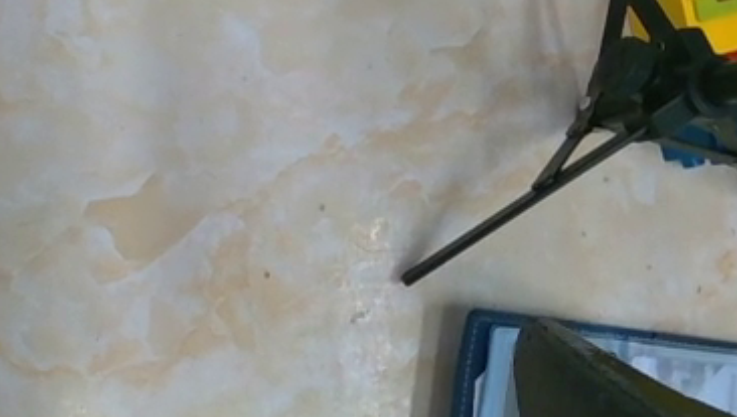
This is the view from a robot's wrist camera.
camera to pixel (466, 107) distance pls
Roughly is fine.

36 cm

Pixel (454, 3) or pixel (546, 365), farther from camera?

Pixel (454, 3)

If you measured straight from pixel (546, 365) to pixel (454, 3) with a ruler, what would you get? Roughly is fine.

25 cm

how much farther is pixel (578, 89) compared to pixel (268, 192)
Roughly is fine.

5 cm

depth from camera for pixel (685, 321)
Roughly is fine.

40 cm

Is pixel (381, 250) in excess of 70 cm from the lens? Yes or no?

No

